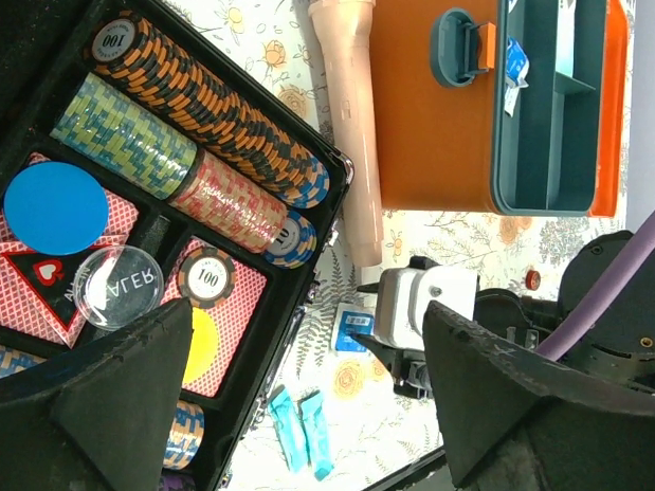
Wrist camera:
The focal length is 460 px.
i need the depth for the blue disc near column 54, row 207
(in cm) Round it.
Around 23 centimeters
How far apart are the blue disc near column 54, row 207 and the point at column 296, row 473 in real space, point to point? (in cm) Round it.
Around 28 centimeters
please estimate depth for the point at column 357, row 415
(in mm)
Around 418 millimeters
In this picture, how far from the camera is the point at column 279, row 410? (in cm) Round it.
Around 36 centimeters
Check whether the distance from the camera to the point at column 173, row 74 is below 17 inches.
Yes
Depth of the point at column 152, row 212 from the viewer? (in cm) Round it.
Around 27 centimeters
